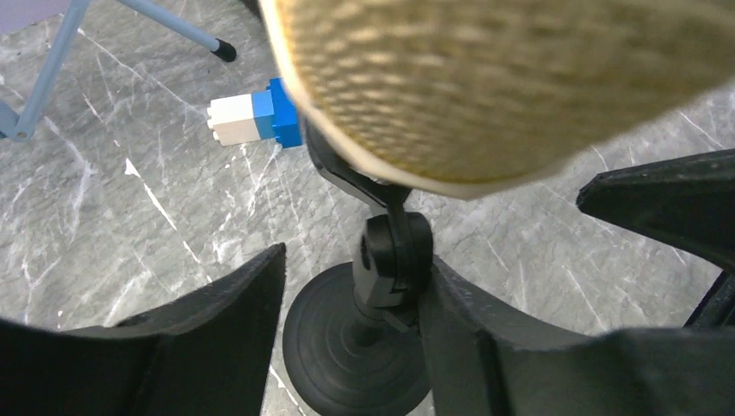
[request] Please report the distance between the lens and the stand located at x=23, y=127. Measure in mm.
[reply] 315 millimeters
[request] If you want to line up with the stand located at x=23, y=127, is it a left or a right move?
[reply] left
